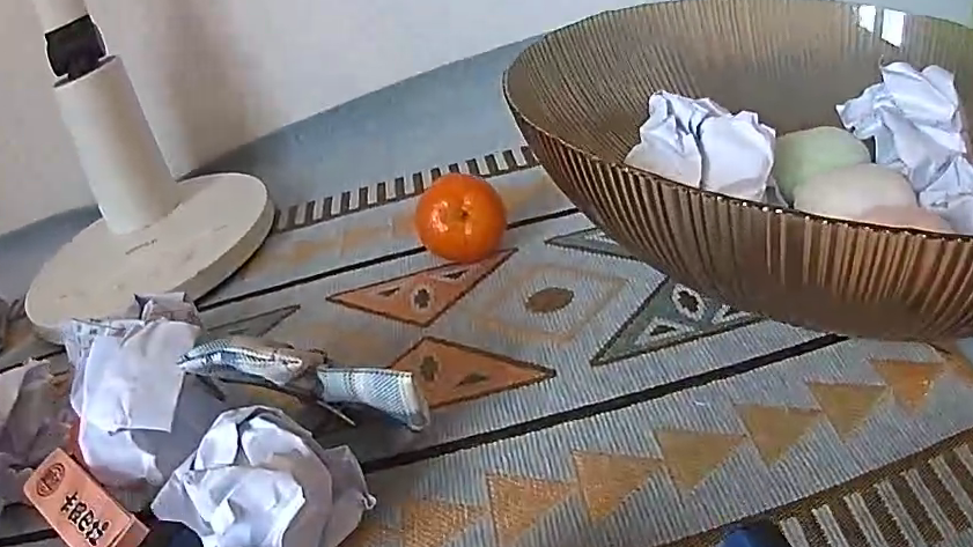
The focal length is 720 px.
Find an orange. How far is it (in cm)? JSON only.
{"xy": [459, 216], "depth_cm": 29.4}
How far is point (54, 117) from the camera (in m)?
0.42
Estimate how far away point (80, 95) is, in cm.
34.1
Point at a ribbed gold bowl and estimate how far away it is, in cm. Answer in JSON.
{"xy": [798, 268], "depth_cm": 16.0}
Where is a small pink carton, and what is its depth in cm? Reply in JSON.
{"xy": [81, 523], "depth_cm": 17.3}
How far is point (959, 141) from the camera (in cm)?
23.7
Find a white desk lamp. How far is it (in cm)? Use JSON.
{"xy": [150, 234], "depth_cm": 38.2}
